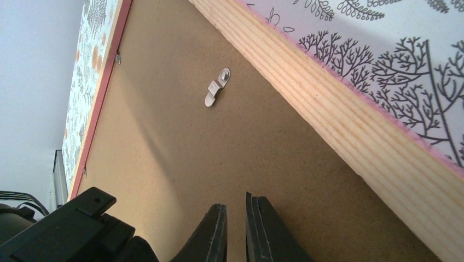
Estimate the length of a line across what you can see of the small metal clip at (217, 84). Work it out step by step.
Physical size ≈ 2.5 cm
Edges: (205, 103), (228, 68)
Size in pixels = √((228 − 205)² + (103 − 68)²) = 42 px
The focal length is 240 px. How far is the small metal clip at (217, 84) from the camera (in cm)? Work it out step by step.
Depth = focal length × physical size / size in pixels = 240 × 2.5 / 42 = 14.3 cm
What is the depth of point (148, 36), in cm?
20.7
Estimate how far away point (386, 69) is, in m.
0.08
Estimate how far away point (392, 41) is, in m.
0.07
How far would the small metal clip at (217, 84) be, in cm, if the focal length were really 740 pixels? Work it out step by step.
Depth = focal length × physical size / size in pixels = 740 × 2.5 / 42 = 44.0 cm
